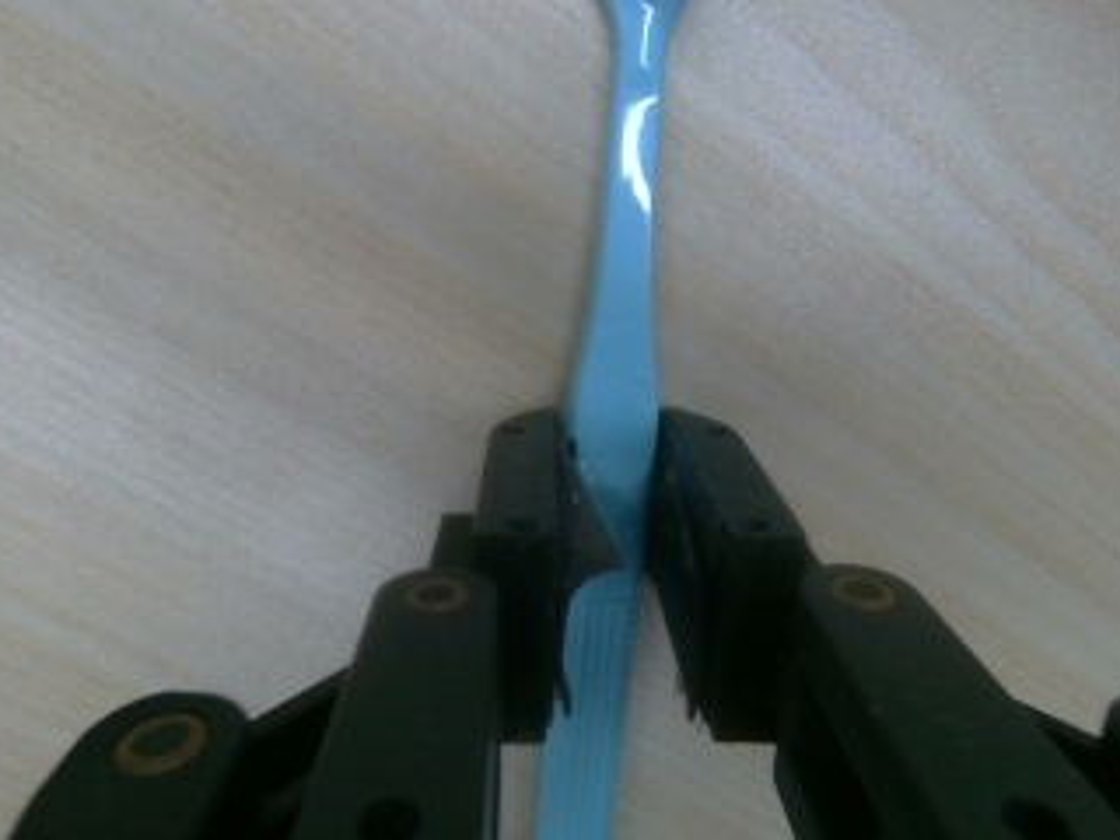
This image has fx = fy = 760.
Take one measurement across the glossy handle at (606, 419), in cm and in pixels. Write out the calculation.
Actual size: about 1.1 cm
Endpoints: (567, 416), (654, 423)
Apparent size = sqrt((654 - 567)^2 + (423 - 416)^2) = 87 px
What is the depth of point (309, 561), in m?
0.122
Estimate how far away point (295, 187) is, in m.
0.102
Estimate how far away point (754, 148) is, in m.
0.102
